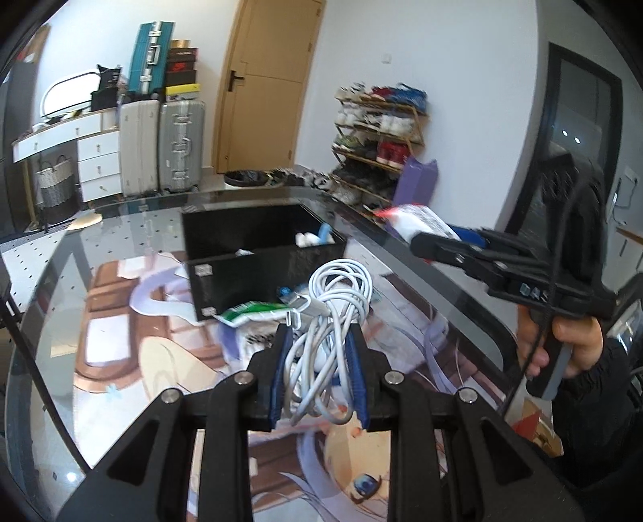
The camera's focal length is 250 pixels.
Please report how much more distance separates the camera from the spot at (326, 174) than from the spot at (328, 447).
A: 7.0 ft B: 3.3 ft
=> A
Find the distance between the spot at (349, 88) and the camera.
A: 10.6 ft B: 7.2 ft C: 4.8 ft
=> C
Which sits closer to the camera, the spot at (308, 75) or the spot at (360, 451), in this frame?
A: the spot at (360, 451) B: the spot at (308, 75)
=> A
